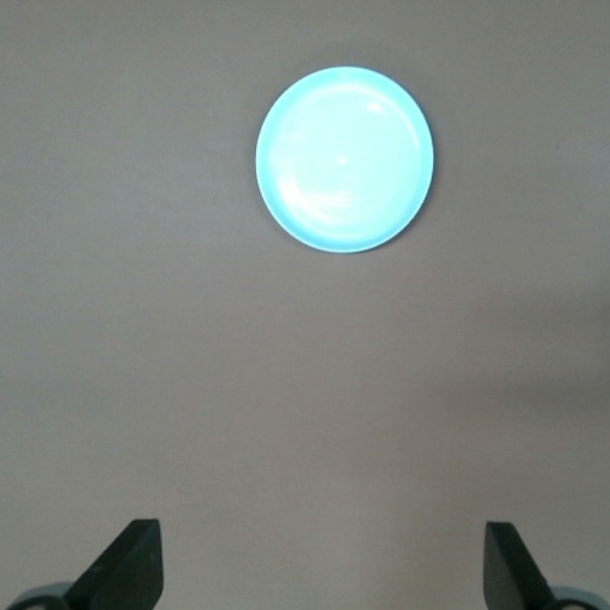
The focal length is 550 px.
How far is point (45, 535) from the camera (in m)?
0.71
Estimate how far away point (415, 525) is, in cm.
65.5
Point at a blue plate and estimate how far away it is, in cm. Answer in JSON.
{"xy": [344, 154], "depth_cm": 57.7}
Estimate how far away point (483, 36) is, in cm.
54.9
